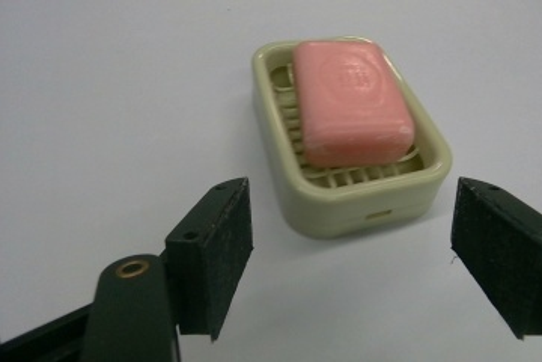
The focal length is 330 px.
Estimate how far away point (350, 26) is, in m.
0.285
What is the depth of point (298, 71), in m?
0.173
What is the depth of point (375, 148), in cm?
15.5
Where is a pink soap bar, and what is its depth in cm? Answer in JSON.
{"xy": [359, 128], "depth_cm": 15.2}
